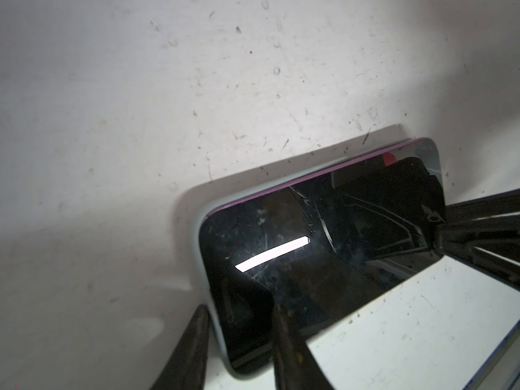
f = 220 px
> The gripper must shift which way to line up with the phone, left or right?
To center on the phone, the arm must translate right.
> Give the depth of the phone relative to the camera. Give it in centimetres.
Seen from the camera, the phone lies at a depth of 10.4 cm.
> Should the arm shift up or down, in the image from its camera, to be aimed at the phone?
For the jaws to point directly at the phone, the camera frame direction is up.
